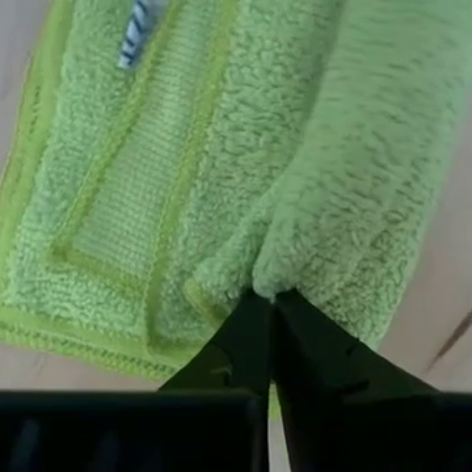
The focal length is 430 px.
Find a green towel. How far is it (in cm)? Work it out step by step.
Location: (224, 171)
Edges: (18, 119), (429, 212)
Apparent size = √((429 − 18)² + (212 − 119)²) = 421 px
Real size ≈ 10.8 cm
Depth = focal length × real size / apparent size = 430 × 10.8 / 421 = 11.0 cm
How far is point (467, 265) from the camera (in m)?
0.108
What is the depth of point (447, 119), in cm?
10.1
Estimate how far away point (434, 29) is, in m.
0.099
